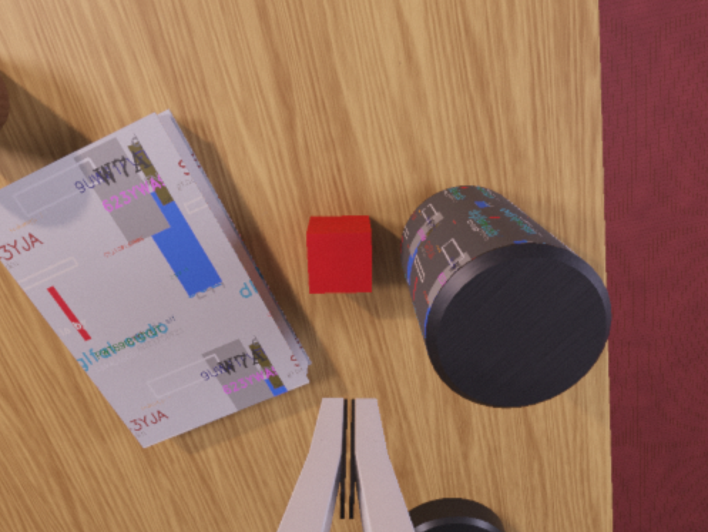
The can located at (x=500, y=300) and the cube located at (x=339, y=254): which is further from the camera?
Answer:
the cube
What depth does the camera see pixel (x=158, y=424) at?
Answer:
314 millimeters
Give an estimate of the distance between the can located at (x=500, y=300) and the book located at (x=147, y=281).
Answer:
193 millimeters
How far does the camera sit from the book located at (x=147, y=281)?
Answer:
279 millimeters
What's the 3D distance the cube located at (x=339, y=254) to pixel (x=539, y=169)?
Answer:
124 millimeters
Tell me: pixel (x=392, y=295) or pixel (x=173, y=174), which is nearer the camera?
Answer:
pixel (x=173, y=174)
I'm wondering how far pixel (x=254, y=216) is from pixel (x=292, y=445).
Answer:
166 millimeters
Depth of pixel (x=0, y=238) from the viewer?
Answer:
269 millimeters
